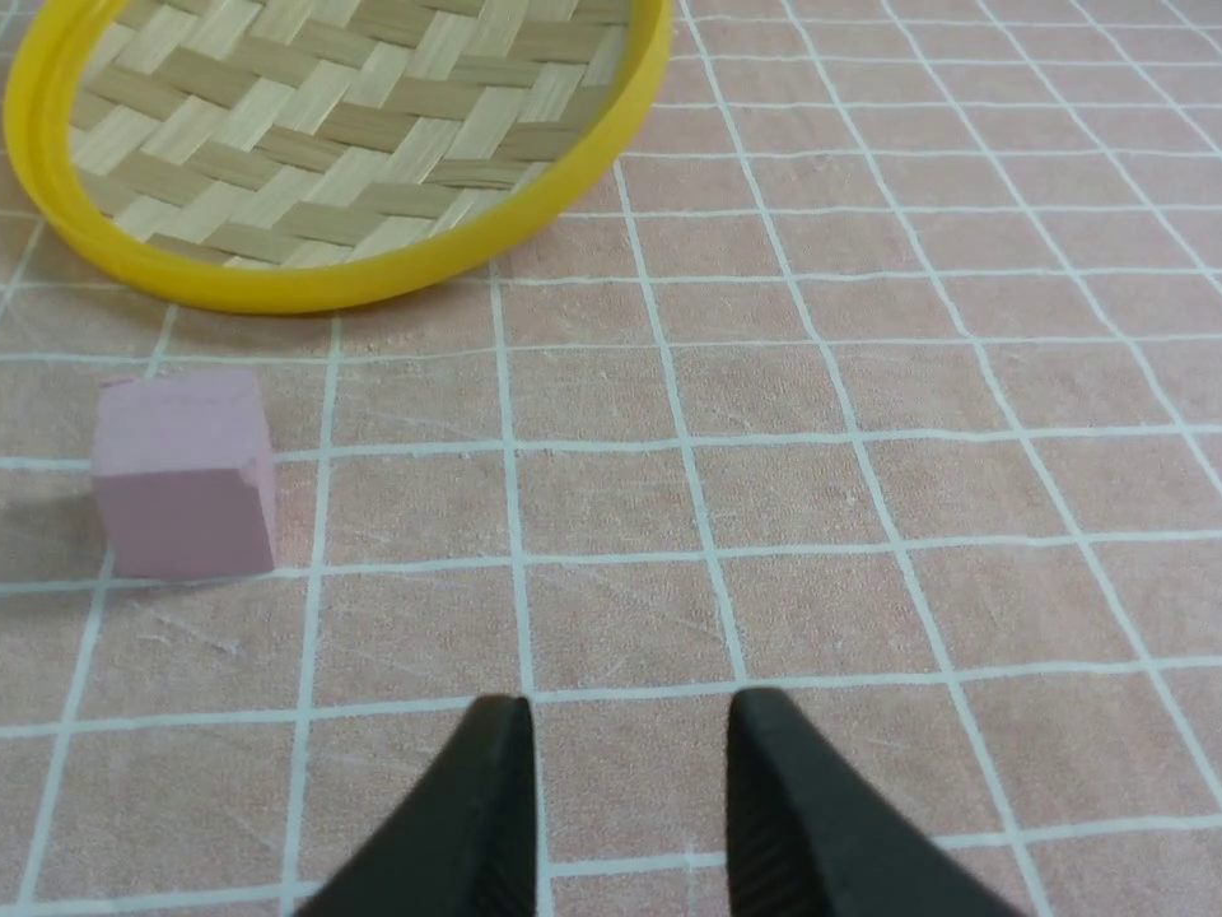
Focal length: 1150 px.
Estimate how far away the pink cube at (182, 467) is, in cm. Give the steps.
Physical size ≈ 4.7 cm
Edges: (177, 375), (190, 579)
Apparent size = √((190 − 177)² + (579 − 375)²) = 204 px
Depth = focal length × physical size ÷ apparent size = 1150 × 4.7 ÷ 204 = 26.5 cm
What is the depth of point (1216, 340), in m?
0.35
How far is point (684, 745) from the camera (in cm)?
24.3
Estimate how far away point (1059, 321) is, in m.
0.36
